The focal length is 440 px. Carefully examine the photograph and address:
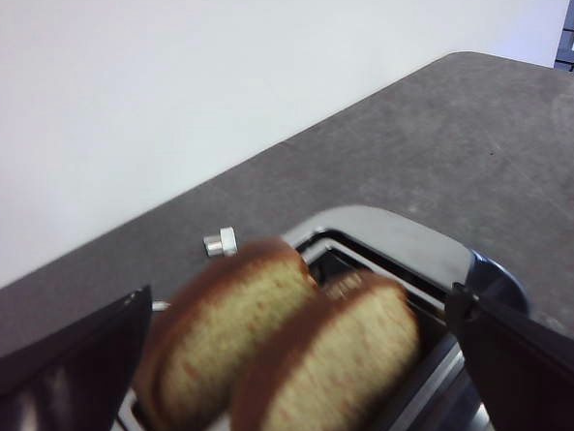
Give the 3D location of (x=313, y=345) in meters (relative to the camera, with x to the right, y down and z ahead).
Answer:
(0.011, 0.053, 0.180)

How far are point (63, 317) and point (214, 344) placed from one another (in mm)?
374

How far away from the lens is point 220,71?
0.642 m

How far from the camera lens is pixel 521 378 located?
9.7cm

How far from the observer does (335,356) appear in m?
0.189

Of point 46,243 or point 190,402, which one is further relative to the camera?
point 46,243

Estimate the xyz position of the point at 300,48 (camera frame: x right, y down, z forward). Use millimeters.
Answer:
(22, -274, 721)

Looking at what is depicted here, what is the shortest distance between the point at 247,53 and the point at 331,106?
0.225m

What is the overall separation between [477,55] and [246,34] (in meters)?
0.610

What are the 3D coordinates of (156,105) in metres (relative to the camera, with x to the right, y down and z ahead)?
(-0.176, -0.149, 0.600)

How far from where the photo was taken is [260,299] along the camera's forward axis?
0.229 m

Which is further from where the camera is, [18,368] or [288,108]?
[288,108]

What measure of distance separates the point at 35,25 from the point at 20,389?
0.508m

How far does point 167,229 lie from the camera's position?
621 millimetres

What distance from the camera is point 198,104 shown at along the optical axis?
2.107ft

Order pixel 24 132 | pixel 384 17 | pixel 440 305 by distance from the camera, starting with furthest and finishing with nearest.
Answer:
pixel 384 17 > pixel 24 132 > pixel 440 305

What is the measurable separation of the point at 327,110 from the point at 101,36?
42.5cm

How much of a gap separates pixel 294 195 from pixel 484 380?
541mm

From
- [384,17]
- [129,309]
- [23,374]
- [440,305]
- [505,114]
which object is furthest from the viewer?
[384,17]

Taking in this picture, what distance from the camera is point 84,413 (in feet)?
0.324

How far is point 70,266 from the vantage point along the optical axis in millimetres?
583

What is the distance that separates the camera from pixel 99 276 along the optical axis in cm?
56.0

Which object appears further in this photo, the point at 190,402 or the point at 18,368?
the point at 190,402
